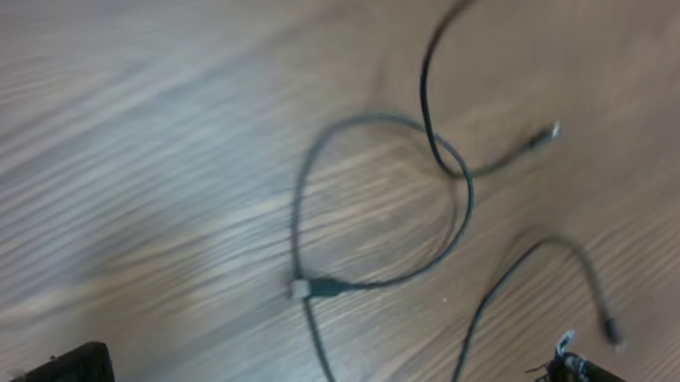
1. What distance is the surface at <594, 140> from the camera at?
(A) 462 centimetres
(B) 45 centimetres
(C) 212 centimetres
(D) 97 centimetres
(B)
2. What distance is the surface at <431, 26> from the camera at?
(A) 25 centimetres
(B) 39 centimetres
(B)
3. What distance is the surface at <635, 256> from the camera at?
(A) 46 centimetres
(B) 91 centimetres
(A)
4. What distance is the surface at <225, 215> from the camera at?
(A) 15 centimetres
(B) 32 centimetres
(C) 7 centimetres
(B)
